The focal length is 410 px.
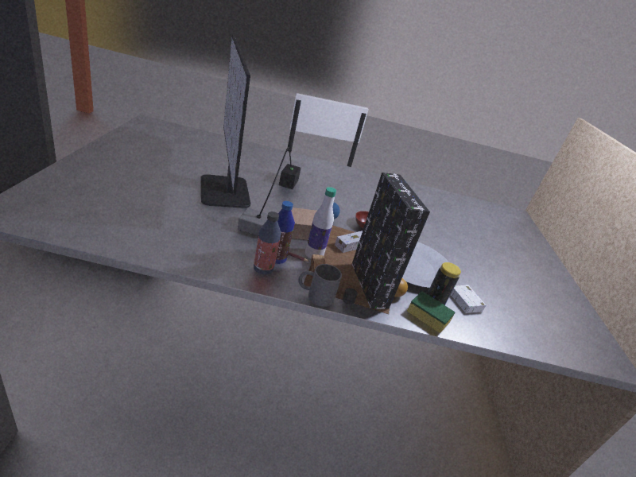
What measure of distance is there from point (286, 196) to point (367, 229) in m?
0.484

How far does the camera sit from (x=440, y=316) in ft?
3.640

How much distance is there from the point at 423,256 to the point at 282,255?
0.511 m

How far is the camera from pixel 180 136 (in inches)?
71.73

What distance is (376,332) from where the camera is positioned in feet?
6.781

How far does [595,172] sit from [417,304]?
0.977 m

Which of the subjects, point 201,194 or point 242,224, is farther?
point 201,194

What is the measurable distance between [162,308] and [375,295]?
1.190m

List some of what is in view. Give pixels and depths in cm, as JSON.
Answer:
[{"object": "bottle", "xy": [321, 226], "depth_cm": 119.8}, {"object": "cylinder", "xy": [350, 296], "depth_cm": 111.0}, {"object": "jar", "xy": [444, 282], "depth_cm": 114.2}]

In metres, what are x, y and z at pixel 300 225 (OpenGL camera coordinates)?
(-0.057, 0.042, -1.312)

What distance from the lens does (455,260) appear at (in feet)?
4.756

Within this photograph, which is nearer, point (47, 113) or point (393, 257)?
point (393, 257)

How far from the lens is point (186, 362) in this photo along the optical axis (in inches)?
66.23

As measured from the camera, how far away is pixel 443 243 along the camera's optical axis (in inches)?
60.26

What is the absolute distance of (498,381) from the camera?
6.108 feet

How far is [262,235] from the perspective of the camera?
109.2cm

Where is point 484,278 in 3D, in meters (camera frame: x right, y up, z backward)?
(0.565, -0.136, -1.391)

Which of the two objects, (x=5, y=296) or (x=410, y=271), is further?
(x=5, y=296)
